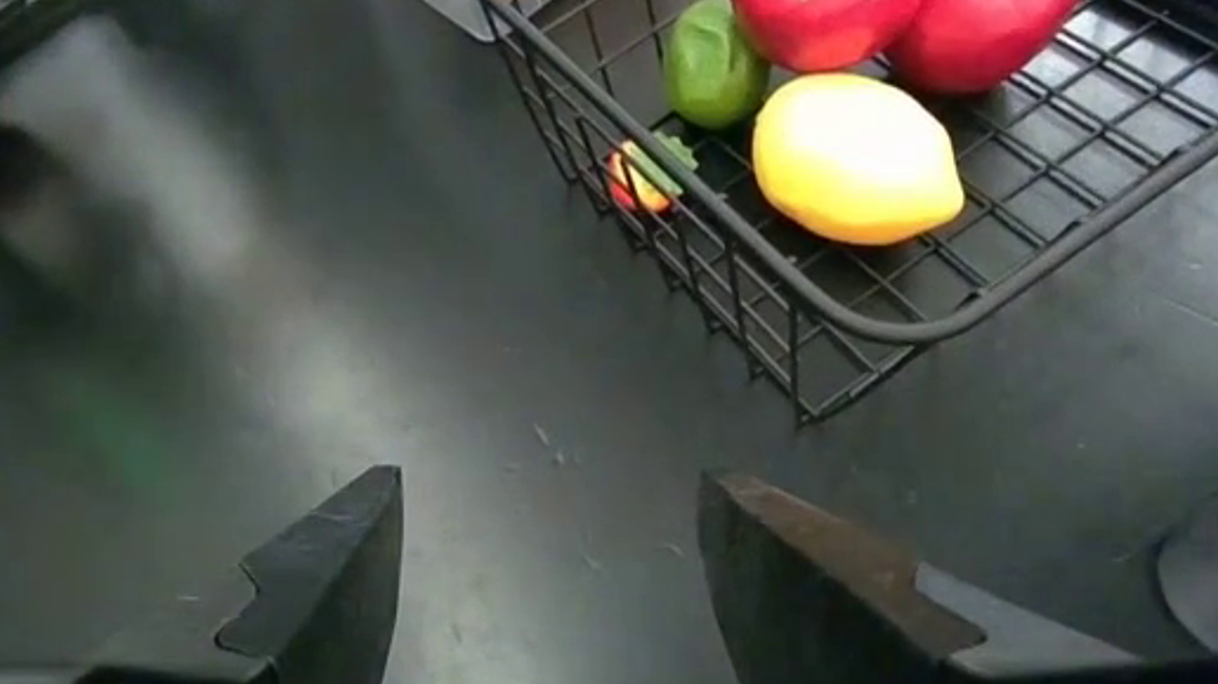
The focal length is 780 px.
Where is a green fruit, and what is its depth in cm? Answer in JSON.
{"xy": [714, 64], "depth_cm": 31.4}
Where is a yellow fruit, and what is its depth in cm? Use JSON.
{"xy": [855, 161], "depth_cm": 27.0}
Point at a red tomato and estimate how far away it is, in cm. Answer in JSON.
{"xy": [827, 8], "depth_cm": 25.9}
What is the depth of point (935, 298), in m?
0.294
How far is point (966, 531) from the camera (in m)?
0.257
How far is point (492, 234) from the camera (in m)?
0.357
